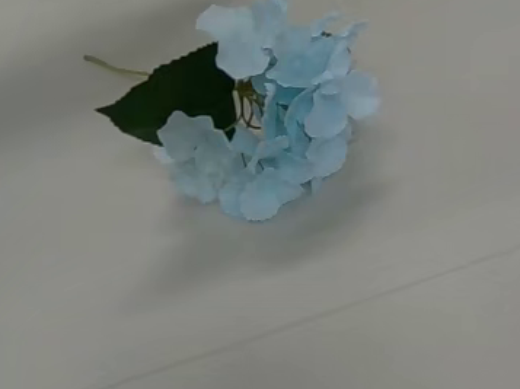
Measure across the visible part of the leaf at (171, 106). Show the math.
Physical size ≈ 7.5 cm
Edges: (121, 130), (232, 79)
Size in pixels = √((232 - 121)² + (130 - 79)²) = 122 px
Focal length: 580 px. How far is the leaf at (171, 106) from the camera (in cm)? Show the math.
Distance from the camera = focal length × physical size / size in pixels = 580 × 7.5 / 122 = 35.7 cm
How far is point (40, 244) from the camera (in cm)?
44.3
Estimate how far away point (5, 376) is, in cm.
38.5
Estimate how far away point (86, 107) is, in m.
0.520
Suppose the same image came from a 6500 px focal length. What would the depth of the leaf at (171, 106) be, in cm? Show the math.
Distance from the camera = focal length × physical size / size in pixels = 6500 × 7.5 / 122 = 399.6 cm
